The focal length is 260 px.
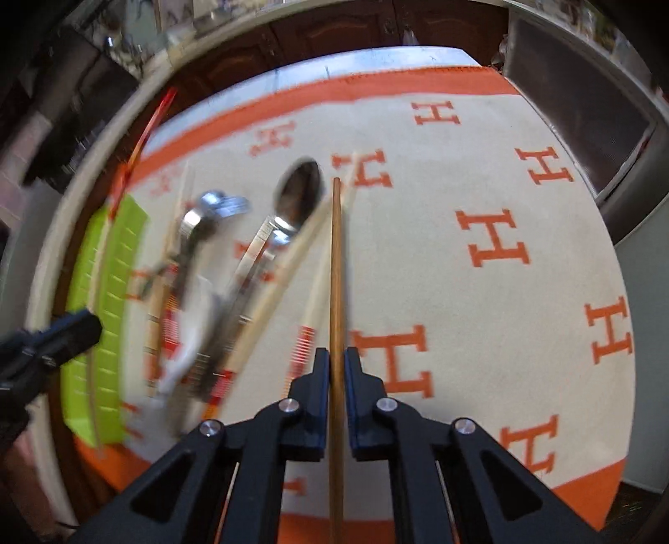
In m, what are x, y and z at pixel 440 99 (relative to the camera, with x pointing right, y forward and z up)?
(0.115, 0.206, 0.206)

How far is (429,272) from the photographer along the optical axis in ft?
0.511

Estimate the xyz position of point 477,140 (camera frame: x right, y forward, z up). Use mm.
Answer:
(130, 179, 135)

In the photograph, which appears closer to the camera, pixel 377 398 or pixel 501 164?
pixel 377 398

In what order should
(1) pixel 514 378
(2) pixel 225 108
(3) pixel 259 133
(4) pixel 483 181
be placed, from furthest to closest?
(2) pixel 225 108 > (3) pixel 259 133 > (4) pixel 483 181 > (1) pixel 514 378

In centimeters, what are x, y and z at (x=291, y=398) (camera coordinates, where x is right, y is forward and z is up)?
(-1.5, 8.2, -3.8)

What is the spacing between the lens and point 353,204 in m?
0.184

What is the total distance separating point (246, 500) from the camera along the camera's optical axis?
0.041m

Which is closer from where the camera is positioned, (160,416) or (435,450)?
(435,450)

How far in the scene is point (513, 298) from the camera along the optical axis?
5.35 inches

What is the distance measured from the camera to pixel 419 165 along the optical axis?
7.20 inches

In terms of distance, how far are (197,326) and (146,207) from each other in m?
0.221

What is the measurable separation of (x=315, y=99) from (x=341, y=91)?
3.4 cm

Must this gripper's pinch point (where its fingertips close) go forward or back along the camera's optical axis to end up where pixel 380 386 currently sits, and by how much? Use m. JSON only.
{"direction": "back", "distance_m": 0.036}

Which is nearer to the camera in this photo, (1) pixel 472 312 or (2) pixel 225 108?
(1) pixel 472 312

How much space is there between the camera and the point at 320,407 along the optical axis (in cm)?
7.9

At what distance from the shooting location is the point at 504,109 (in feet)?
0.596

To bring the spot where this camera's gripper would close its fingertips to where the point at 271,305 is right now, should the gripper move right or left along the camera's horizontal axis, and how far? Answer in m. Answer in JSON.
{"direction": "left", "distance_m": 0.045}

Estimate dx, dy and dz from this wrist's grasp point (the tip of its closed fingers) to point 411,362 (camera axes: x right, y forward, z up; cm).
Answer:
(4.3, 1.2, -0.7)

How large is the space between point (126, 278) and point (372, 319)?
27.5 centimetres

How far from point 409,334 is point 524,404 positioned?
9.1 centimetres

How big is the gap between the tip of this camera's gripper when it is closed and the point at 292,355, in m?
0.042

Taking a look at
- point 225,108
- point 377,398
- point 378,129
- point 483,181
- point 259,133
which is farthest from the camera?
point 225,108

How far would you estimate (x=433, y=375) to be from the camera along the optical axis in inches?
5.35

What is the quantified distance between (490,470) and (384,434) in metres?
0.037

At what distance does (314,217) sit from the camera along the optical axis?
186 millimetres

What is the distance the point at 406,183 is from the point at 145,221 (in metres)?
0.309
